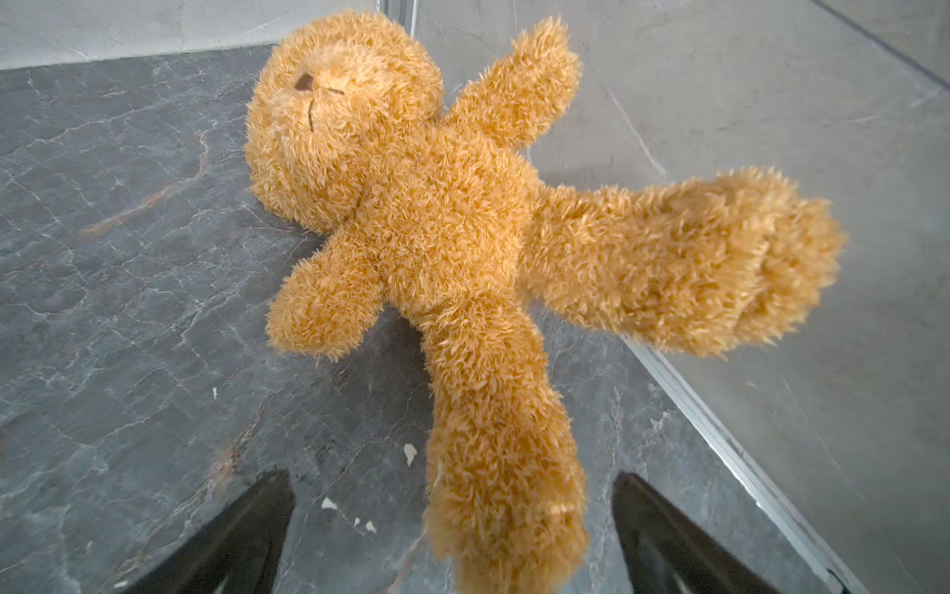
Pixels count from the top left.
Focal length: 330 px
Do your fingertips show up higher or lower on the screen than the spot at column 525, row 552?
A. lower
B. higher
B
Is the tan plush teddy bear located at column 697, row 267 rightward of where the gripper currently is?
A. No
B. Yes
B
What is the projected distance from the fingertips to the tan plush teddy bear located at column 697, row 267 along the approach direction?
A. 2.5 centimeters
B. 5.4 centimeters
B
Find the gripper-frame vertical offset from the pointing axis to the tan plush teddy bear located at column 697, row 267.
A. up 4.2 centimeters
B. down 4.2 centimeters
A
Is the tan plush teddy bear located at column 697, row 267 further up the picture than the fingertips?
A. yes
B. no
A
